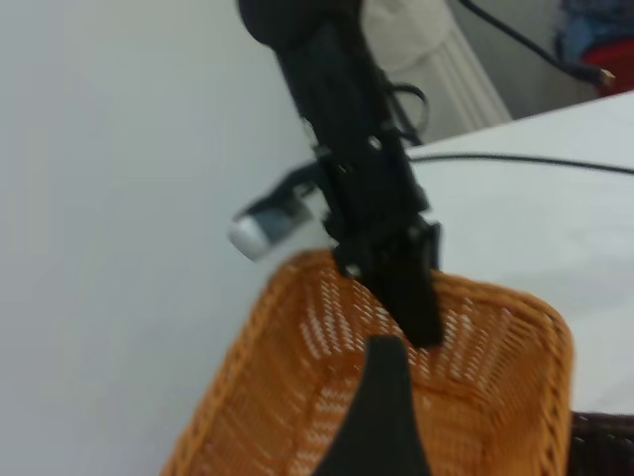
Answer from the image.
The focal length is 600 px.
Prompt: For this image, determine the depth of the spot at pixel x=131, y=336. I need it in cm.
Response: 67.7 centimeters.

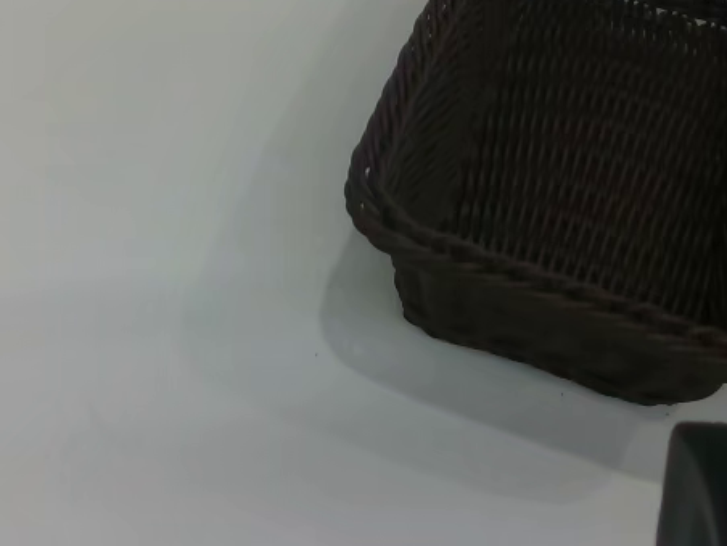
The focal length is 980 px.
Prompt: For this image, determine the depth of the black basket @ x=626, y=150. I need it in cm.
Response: 52.0 centimeters.

